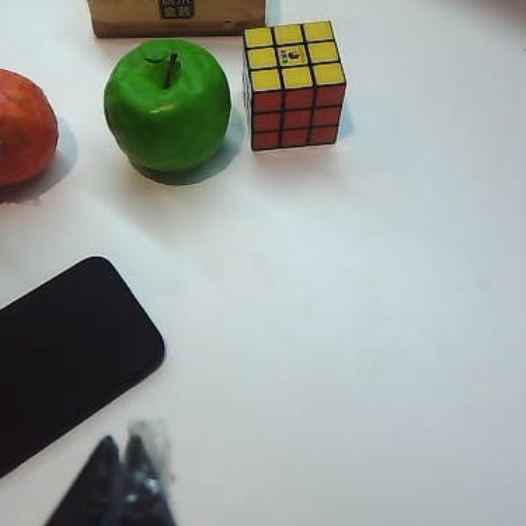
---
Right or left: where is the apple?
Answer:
Left.
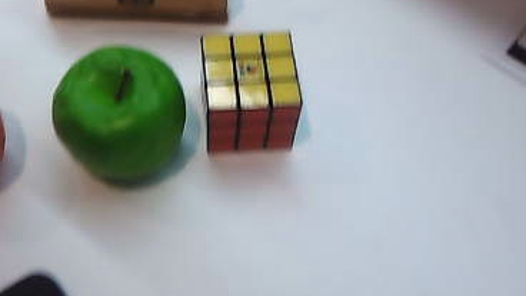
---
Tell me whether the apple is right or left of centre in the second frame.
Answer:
Left.
